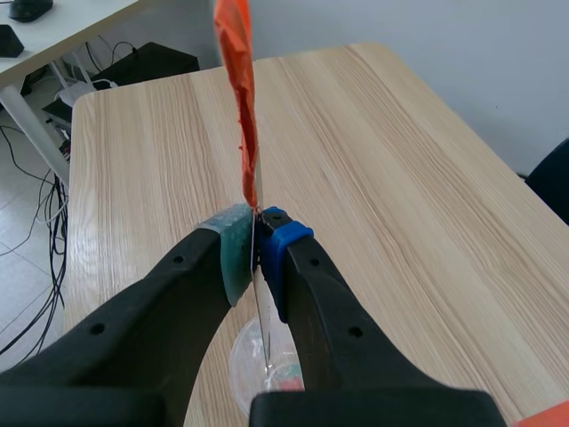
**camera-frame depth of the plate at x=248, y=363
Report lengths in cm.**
Somewhere near 28.1 cm.

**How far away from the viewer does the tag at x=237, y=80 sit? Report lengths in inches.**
The tag at x=237, y=80 sits about 3.6 in away.

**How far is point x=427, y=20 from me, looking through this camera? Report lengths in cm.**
Close to 80.9 cm.

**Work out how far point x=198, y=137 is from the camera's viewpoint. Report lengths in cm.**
Approximately 53.8 cm.

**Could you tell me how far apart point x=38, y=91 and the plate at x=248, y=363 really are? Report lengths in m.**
2.246 m

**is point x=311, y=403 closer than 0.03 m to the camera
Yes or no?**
No

